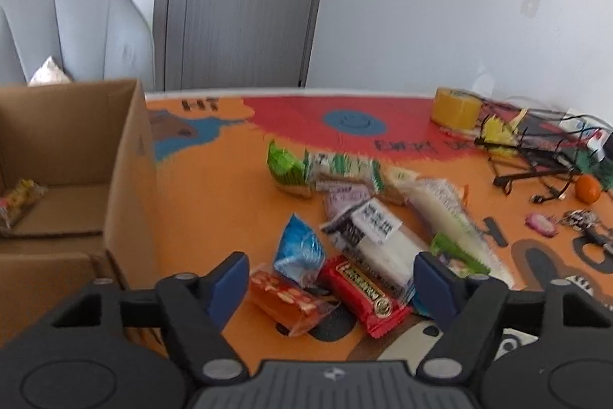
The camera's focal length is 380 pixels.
To fit around the blue packet at (300,254), the fingers should spread 33 mm.
Of the yellow tape roll and the grey armchair, nearest the camera position is the yellow tape roll.
The 3D distance between the yellow tape roll at (457,108) and the blue packet at (300,254) comes to 430 mm.
From the viewpoint of this photo, the blue packet at (300,254) is 245 mm away.
